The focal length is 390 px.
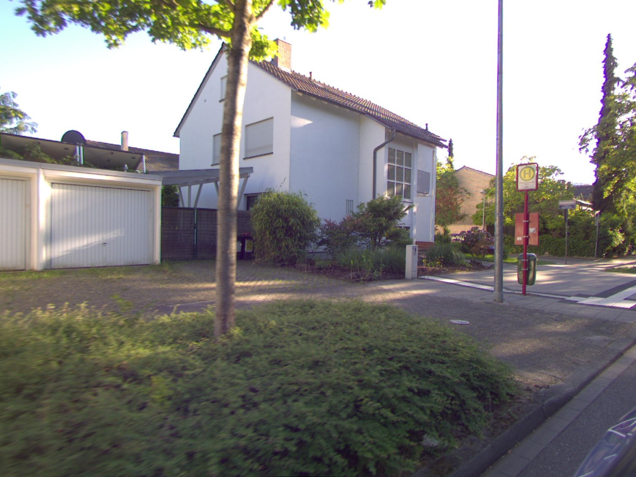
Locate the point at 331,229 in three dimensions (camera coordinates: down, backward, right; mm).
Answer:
(-291, -13427, 462)

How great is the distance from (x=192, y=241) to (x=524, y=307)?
32.4 ft

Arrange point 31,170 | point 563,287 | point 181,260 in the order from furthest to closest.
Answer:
point 181,260
point 563,287
point 31,170

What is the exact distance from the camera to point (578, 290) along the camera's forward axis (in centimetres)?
1012

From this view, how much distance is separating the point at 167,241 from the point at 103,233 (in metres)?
2.30

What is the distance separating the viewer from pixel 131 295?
279 inches

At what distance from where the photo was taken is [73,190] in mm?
9942

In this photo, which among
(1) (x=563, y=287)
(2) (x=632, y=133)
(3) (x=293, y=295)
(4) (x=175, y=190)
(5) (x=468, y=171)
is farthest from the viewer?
(5) (x=468, y=171)

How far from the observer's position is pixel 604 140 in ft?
99.3

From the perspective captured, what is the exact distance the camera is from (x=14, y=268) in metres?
9.11

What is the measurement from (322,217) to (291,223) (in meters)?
3.61

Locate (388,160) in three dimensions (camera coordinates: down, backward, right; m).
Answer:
(-3.20, -17.00, 3.04)

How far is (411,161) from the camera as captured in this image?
18.5m

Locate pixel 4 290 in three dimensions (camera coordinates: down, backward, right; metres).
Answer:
(0.90, -6.92, -5.64)

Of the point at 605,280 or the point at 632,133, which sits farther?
the point at 632,133

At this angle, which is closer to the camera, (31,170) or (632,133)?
(31,170)

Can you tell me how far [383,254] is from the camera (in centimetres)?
1192

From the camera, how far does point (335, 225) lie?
1408 cm

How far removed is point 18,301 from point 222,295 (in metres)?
3.30

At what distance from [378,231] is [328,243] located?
7.37 feet

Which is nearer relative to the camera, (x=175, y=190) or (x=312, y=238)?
(x=312, y=238)

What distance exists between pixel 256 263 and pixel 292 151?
185 inches

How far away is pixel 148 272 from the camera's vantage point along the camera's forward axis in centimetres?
984
